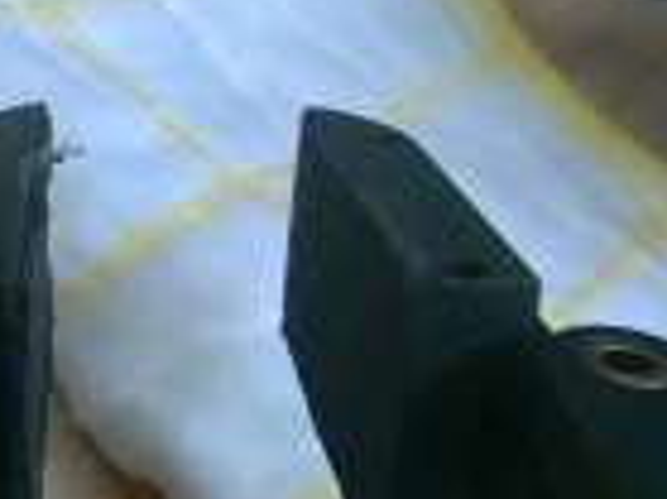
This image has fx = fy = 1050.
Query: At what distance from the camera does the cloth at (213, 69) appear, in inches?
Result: 7.2 inches
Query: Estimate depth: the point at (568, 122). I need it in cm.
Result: 22.9 centimetres
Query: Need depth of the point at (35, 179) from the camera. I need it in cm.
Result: 8.5 centimetres
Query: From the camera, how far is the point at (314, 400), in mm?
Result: 102 millimetres
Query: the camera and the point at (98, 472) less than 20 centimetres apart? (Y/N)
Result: Y
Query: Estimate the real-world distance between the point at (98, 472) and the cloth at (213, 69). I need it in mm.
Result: 74 millimetres
